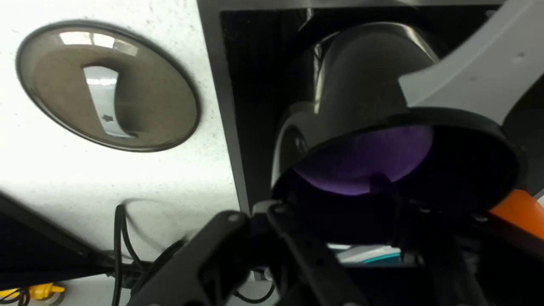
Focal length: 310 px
What's the depth to the spot at (348, 284)? Use cm. Number only.
7.7
Estimate depth: the lid at (140, 102). Use cm. Number only.
21.1
From the camera's point of view, is the spot at (116, 64) more than 13 centimetres away?
yep
Does the camera see the spot at (209, 128) at a greater distance than the spot at (50, 20)?
yep
Could you estimate how far the spot at (29, 99) is from the camera? Use cm. Number only.
21.8
what depth is the spot at (29, 111) at
Use cm. Number only.
22.7
I need to know: is the spot at (163, 157) over 40 centimetres from the camera?
nope
